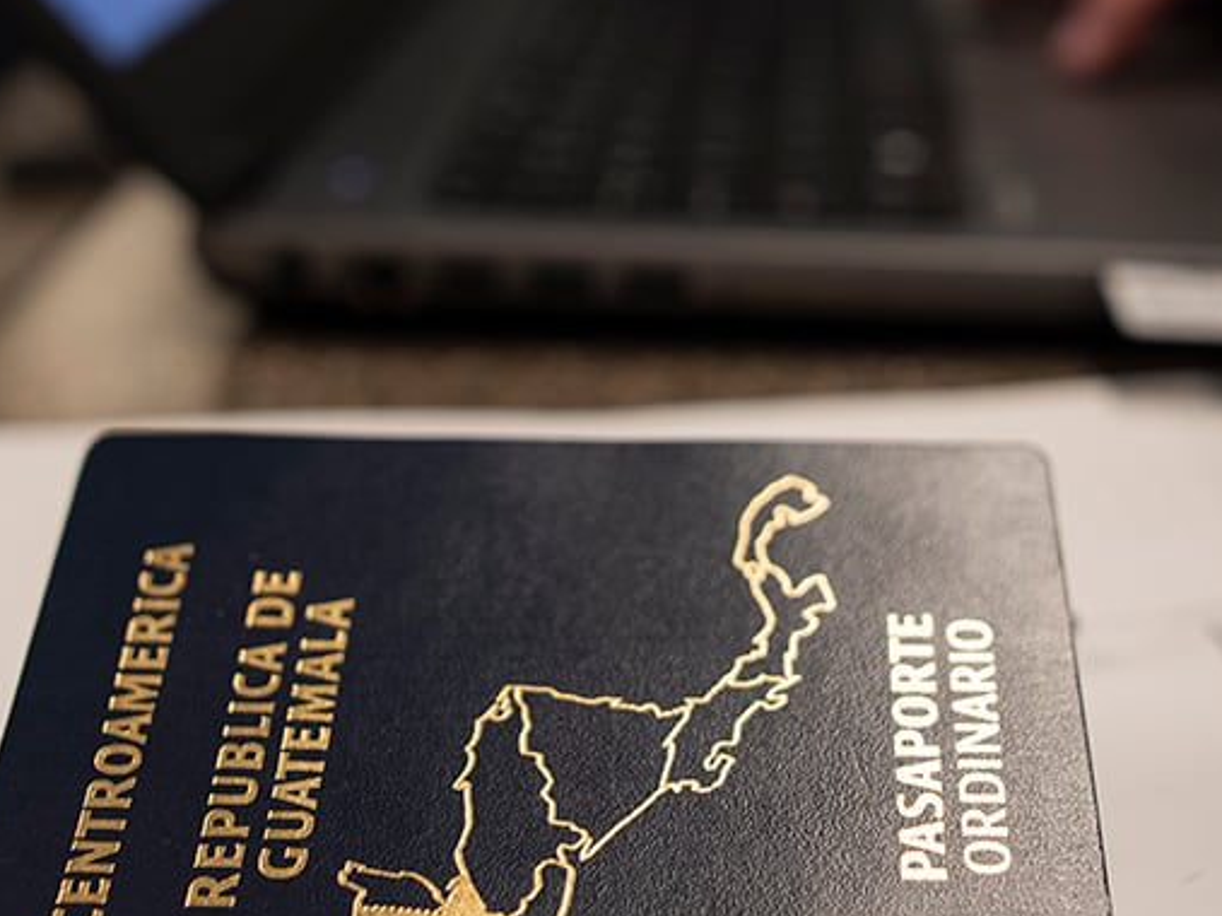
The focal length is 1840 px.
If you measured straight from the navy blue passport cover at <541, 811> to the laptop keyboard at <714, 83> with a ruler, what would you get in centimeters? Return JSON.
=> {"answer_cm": 22.0}
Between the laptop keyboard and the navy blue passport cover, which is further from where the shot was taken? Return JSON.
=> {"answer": "laptop keyboard"}
